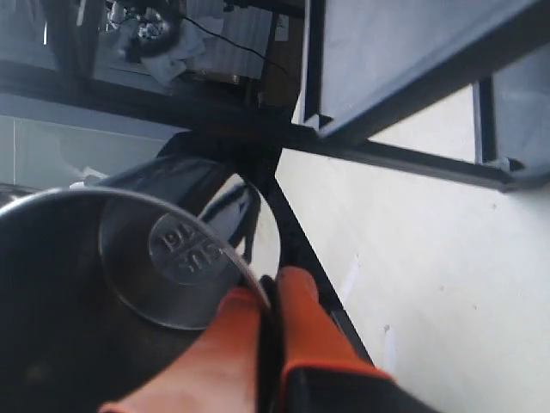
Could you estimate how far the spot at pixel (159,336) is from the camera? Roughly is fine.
That's 15 cm.
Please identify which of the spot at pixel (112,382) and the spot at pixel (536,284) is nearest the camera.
The spot at pixel (112,382) is closer to the camera.
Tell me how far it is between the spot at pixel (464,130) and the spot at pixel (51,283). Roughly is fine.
That's roughly 38 cm.
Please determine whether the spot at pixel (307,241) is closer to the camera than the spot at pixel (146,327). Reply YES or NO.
NO.
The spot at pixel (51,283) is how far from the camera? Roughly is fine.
It's about 13 cm away.
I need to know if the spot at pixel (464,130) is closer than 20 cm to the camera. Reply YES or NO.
NO.
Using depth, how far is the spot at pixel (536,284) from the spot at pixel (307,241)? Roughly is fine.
Best guess: 43 cm.
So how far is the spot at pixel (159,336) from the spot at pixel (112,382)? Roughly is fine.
That's roughly 2 cm.
